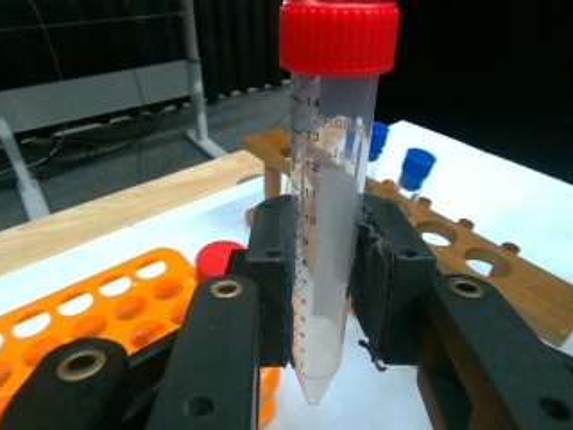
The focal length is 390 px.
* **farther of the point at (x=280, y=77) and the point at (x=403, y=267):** point at (x=280, y=77)
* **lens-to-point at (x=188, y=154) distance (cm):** 180.6
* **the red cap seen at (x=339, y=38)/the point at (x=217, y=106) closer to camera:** red cap seen at (x=339, y=38)
